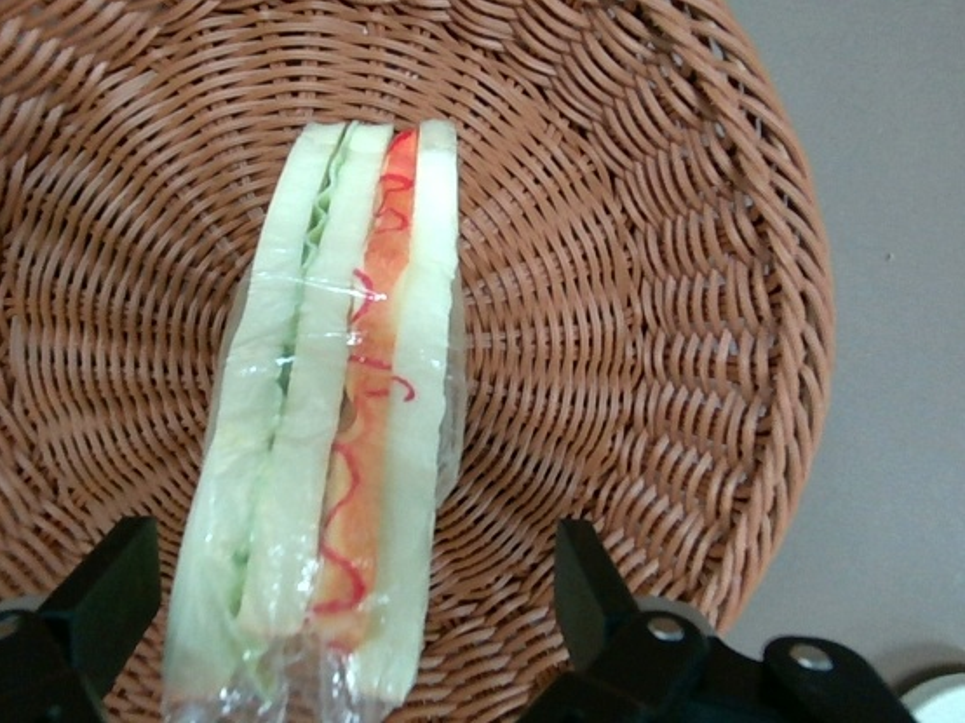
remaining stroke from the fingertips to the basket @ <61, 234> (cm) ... 7.1
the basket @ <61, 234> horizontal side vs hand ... left
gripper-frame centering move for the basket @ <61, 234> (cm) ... 10.3 left, 6.8 up
